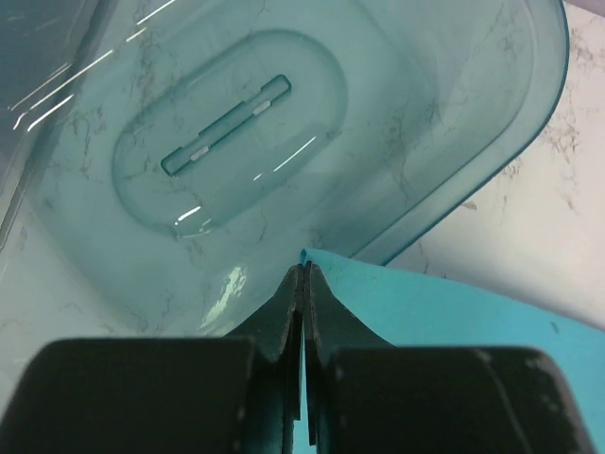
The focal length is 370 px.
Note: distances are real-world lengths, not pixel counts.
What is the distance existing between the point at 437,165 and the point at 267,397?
249 millimetres

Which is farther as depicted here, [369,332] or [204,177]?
[204,177]

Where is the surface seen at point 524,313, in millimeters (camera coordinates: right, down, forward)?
(154, 61, 262)

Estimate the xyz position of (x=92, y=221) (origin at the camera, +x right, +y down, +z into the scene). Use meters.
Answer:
(-0.150, -0.005, 0.256)

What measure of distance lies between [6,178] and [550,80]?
341 millimetres

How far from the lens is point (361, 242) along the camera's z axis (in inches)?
10.32

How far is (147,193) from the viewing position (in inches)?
10.16

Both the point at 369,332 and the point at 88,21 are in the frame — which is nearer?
the point at 369,332

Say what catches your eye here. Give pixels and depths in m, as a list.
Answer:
- cloth [444,306]: 0.257 m

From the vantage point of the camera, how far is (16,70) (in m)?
0.238

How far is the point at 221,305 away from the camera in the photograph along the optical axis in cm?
25.7

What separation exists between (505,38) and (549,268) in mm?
173

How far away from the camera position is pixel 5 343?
0.251 metres

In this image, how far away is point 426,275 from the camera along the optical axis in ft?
0.814

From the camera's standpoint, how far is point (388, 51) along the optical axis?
26.9 cm

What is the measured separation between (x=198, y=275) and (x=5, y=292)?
13.4 cm

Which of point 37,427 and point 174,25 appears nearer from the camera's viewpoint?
point 37,427

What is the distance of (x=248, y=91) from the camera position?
0.263 meters
